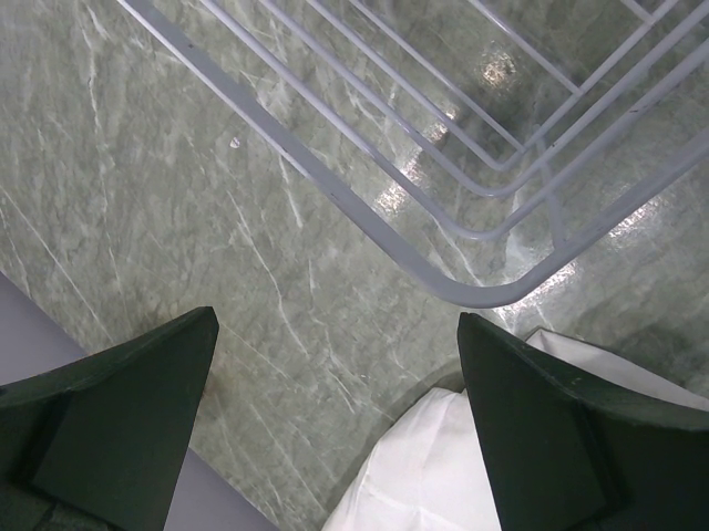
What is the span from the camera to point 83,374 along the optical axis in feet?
0.286

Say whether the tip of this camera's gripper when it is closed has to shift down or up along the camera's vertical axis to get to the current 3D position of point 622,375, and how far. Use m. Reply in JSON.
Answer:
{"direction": "down", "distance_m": 0.037}

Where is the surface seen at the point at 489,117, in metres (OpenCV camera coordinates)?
(0.065, -0.072, 0.206)

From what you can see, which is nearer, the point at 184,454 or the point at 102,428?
the point at 102,428

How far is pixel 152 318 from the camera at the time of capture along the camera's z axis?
0.385 m

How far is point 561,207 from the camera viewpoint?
21.0 cm

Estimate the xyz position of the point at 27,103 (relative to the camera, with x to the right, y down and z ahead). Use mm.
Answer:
(-255, -129, 336)

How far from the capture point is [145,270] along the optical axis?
0.361 metres

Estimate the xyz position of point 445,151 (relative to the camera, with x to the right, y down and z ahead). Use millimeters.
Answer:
(48, -60, 221)

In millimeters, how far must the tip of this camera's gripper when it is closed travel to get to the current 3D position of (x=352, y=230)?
121

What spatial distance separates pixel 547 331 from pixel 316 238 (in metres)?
0.147

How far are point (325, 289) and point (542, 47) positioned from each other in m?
0.183

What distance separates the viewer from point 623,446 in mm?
58

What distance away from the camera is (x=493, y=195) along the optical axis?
219 millimetres

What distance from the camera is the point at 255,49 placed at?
23.6cm

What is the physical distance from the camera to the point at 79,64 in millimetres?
298

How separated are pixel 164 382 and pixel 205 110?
0.690 ft

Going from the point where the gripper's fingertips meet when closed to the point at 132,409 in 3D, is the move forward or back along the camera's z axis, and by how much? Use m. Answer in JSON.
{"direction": "back", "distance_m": 0.054}

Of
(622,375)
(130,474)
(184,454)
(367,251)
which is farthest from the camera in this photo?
(367,251)

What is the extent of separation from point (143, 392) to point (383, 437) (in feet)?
0.740

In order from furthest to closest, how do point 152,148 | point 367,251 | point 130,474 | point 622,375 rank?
point 152,148 > point 367,251 > point 622,375 > point 130,474

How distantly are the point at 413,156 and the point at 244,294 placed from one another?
16.8cm

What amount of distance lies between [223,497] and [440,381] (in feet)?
1.137

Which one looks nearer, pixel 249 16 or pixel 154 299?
pixel 249 16

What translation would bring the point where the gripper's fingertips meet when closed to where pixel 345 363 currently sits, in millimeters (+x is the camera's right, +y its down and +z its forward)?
(0, 51, 163)

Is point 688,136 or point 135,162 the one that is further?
point 135,162

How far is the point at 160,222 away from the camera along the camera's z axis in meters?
0.330
